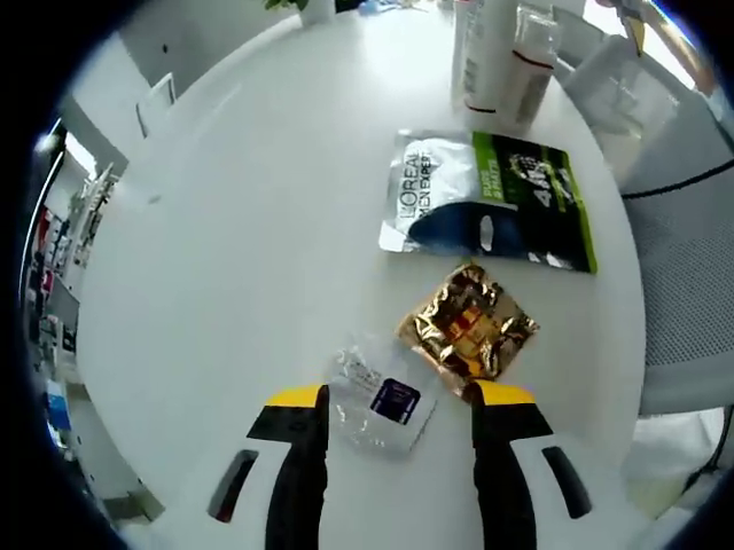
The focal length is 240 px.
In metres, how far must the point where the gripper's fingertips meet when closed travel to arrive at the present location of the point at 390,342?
0.019

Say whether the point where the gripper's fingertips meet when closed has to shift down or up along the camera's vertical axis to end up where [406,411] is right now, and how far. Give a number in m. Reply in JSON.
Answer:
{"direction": "down", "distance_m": 0.023}

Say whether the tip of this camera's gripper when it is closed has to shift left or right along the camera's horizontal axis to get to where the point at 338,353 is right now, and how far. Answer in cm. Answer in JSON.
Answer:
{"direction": "left", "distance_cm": 2.7}

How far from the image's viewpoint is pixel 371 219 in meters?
0.157

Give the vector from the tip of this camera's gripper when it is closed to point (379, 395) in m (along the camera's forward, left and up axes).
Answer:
(0.002, 0.004, -0.014)

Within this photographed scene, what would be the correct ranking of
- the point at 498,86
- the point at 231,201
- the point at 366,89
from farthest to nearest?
the point at 366,89 > the point at 231,201 > the point at 498,86

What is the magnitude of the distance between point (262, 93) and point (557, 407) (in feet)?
1.624

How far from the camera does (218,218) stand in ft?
0.585

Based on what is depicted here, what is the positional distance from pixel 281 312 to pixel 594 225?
24.4 centimetres

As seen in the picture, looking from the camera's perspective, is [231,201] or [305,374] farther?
[231,201]

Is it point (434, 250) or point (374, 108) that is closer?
point (434, 250)

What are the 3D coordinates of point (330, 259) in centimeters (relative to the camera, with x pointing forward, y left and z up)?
(15.3, 3.8, 1.4)

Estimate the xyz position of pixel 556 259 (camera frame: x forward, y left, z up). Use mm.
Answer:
(135, -112, 15)

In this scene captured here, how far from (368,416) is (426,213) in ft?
0.424

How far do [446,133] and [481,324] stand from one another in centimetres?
15.6

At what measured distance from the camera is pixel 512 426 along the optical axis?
6.5 centimetres

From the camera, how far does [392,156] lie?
172mm

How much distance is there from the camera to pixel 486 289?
135 mm

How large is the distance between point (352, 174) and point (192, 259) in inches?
6.60

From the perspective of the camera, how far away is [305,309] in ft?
0.476

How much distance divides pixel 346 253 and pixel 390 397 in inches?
3.58

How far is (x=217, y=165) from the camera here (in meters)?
0.204

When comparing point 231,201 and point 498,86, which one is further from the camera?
point 231,201

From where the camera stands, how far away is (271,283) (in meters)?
0.153

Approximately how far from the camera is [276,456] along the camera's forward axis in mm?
55

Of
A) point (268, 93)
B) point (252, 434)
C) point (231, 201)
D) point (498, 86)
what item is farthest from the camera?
point (268, 93)

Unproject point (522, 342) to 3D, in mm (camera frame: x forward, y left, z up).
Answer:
(125, -78, -36)
